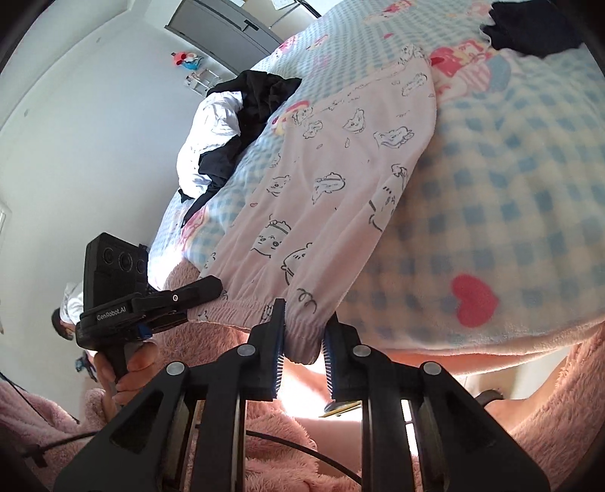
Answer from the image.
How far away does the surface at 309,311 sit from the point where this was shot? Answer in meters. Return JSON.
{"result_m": 0.101}

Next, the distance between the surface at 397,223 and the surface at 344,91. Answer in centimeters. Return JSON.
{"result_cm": 24.8}

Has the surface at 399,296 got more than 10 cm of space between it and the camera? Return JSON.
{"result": true}

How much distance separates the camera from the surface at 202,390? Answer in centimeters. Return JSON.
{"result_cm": 6.1}

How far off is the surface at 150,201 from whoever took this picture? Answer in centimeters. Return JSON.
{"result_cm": 195.5}

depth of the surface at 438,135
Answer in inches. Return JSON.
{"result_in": 6.3}

